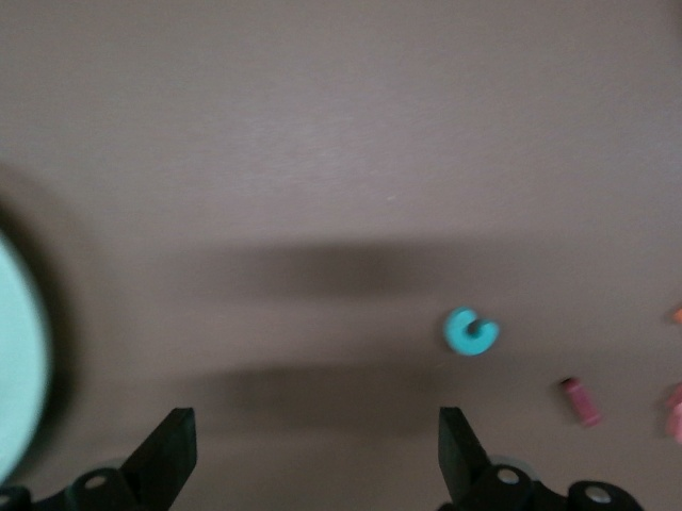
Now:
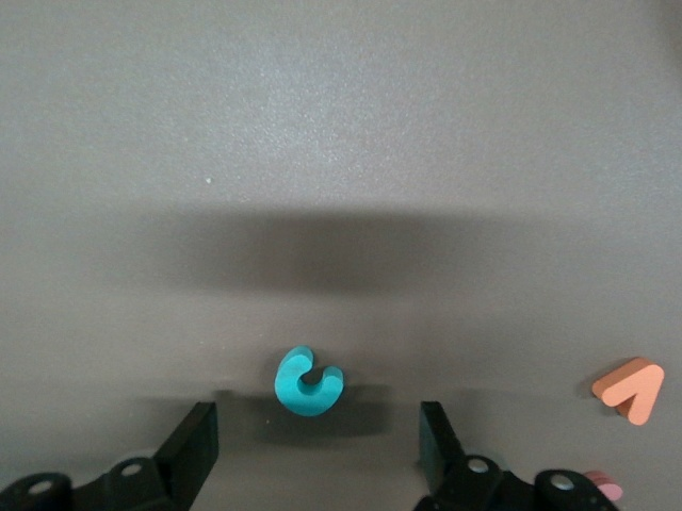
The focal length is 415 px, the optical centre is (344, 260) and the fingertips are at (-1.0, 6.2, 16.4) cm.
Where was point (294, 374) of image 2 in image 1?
[461, 325]
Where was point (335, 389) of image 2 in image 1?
[490, 334]
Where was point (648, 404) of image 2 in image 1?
out of view
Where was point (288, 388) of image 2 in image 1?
[456, 335]
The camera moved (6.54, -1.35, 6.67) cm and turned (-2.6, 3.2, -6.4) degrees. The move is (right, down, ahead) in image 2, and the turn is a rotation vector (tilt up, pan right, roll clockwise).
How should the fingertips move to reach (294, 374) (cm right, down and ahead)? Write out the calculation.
Same point in image 1: (461, 325)
Lens distortion: small
Without the rotation = (461, 325) rotated by (2.6, -3.2, 6.4) degrees = (429, 316)
Disparity in x = 429 - 294 = 135 px
Pixels from centre = 429 - 344 = 85 px
Depth = (focal length × move right - pixels from centre × move ahead) / disparity = (415 × 6.54 - 85 × 6.67) / 135 = (2714.1 - 566.95) / 135 = 2147.15 / 135 = 15.9 cm
Right of the camera = (x - centre x) × depth / focal length = (294 - 344) × 15.9 / 415 = -1.9 cm
Down from the camera = (y - centre y) × depth / focal length = (374 - 260) × 15.9 / 415 = 4.4 cm
From the fingertips = (right, down, depth) - fingertips = (-1.9, 4.4, 15.9) - (-1.0, 6.2, 16.4) = (-0.9, -1.8, -0.5) cm
Would the fingertips close on that exact spot? no
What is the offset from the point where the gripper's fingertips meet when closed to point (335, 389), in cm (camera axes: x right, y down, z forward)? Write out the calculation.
Same point in image 1: (490, 334)
Lens distortion: small
Without the rotation = (490, 334) rotated by (2.6, -3.2, 6.4) degrees = (456, 328)
Disparity in x = 456 - 335 = 121 px
Pixels from centre = 456 - 344 = 112 px
Depth = (focal length × move right - pixels from centre × move ahead) / disparity = (415 × 6.54 - 112 × 6.67) / 121 = (2714.1 - 747.04) / 121 = 1967.06 / 121 = 16.3 cm
Right of the camera = (x - centre x) × depth / focal length = (335 - 344) × 16.3 / 415 = -0.4 cm
Down from the camera = (y - centre y) × depth / focal length = (389 - 260) × 16.3 / 415 = 5.1 cm
From the fingertips = (right, down, depth) - fingertips = (-0.4, 5.1, 16.3) - (-1.0, 6.2, 16.4) = (0.6, -1.1, -0.1) cm
Would the fingertips close on that exact spot? maybe
